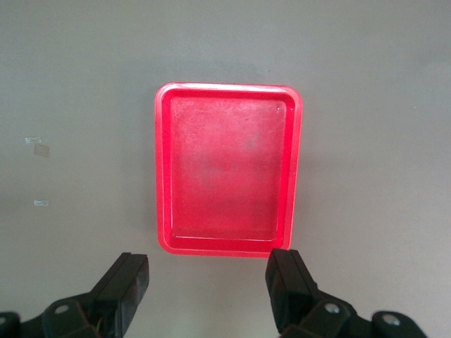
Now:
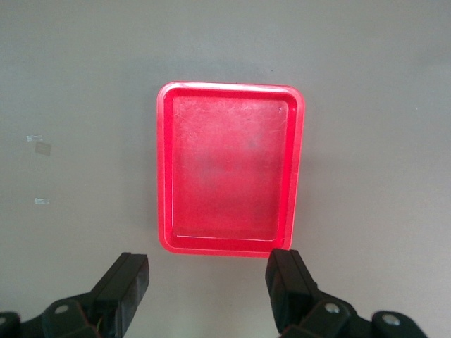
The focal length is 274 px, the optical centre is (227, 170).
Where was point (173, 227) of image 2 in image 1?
[172, 227]
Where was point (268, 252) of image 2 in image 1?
[267, 252]
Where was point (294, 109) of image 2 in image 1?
[292, 109]
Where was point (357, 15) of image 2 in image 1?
[354, 15]
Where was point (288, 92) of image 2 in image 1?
[286, 92]
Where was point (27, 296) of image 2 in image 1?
[27, 298]
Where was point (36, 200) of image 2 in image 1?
[36, 202]
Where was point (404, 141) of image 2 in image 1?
[402, 140]
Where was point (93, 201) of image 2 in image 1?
[92, 202]
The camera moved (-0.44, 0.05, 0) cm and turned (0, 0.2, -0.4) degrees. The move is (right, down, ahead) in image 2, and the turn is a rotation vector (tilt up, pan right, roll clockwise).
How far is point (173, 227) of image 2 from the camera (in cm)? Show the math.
Same point in image 1: (172, 227)
Lens distortion: small
Without the rotation = (172, 227) rotated by (0, -0.2, 0.4) degrees = (171, 227)
Disparity in x = 171 - 173 = -2 px, too small to triangulate
Depth by eye ≈ 56.5 cm
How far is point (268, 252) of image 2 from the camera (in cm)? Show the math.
Same point in image 1: (267, 252)
Lens distortion: small
Without the rotation = (267, 252) rotated by (0, -0.2, 0.4) degrees = (265, 252)
Disparity in x = 265 - 268 = -3 px, too small to triangulate
Depth by eye ≈ 54.8 cm
